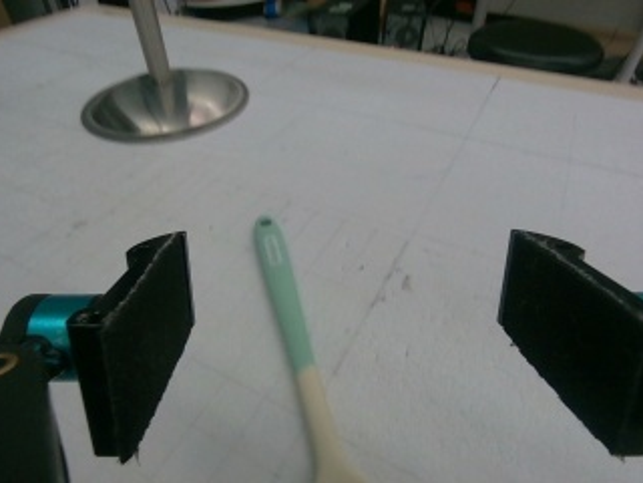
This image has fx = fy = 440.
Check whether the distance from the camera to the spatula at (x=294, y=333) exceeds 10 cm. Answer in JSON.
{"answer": true}
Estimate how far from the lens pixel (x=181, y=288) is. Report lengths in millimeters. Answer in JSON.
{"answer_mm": 97}
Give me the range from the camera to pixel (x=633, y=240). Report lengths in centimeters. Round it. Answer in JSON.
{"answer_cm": 25}
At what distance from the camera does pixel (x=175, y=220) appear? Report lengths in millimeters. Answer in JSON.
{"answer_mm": 263}
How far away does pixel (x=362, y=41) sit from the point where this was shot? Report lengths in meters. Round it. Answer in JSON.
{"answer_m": 1.80}
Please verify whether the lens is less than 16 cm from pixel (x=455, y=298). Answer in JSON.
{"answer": false}
